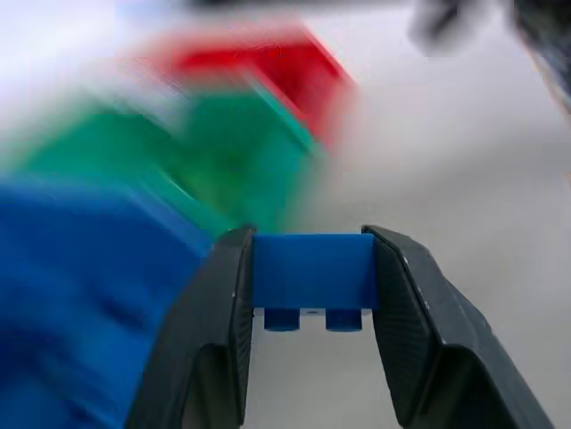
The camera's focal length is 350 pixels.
Who's closer to the camera, the small blue block at (313, 269) or the spot at (120, 332)? -> the small blue block at (313, 269)
From the camera, how far is the spot at (277, 242)? A rough figure will do. -> 4 inches
Can you tell if the spot at (379, 282) is more than 2 inches away from the camera? Yes or no? -> yes
Give me the range from the camera to the spot at (371, 296). A rough figure will do. -> 4 inches
Do you think the spot at (309, 307) or the spot at (558, 96) is closer to the camera? -> the spot at (309, 307)
